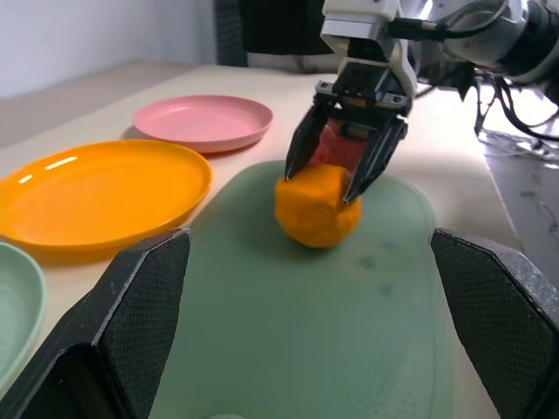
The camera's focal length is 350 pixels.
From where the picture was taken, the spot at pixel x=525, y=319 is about 63 mm away.
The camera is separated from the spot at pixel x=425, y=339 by 212 mm.
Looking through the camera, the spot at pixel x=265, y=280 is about 250 mm away.
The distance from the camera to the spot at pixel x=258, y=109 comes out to 527 mm.
